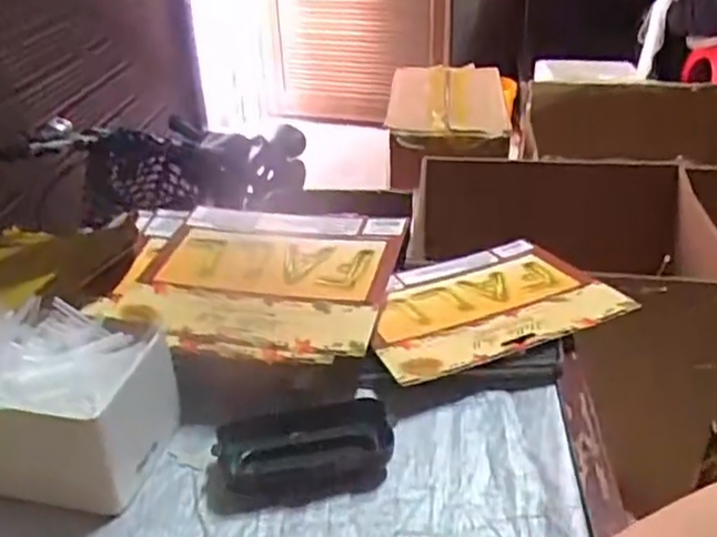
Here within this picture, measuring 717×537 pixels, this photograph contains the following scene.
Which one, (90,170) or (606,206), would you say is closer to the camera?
(90,170)

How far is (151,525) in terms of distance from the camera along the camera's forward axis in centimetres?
43.0

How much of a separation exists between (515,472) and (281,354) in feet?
0.547

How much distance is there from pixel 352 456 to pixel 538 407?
130 mm

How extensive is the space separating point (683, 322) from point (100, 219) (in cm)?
88.6

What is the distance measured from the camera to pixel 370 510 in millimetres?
430

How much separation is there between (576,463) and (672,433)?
648 mm

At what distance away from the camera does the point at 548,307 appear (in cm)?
55.0

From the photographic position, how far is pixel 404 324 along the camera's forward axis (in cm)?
55.7

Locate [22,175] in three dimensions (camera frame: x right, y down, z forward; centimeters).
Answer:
(-52.8, -14.6, 113.1)

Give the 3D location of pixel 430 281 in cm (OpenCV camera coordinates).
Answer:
(6.2, 1.1, 62.1)

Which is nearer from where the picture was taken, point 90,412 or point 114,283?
point 90,412

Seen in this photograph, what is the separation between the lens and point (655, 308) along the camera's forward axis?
3.081 ft

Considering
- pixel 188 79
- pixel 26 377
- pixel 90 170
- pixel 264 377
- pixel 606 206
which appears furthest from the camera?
pixel 188 79

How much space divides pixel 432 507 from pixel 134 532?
6.96 inches

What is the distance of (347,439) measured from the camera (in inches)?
18.57

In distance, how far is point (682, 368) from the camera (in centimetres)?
97.2

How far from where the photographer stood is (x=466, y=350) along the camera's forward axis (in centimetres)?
51.7

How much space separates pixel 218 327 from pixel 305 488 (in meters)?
0.131

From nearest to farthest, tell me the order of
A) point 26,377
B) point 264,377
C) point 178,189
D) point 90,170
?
point 26,377 → point 264,377 → point 90,170 → point 178,189

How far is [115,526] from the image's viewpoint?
1.410 feet

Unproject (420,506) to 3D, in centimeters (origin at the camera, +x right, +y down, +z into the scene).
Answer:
(3.7, 14.2, 42.9)

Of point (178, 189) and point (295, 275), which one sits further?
point (178, 189)
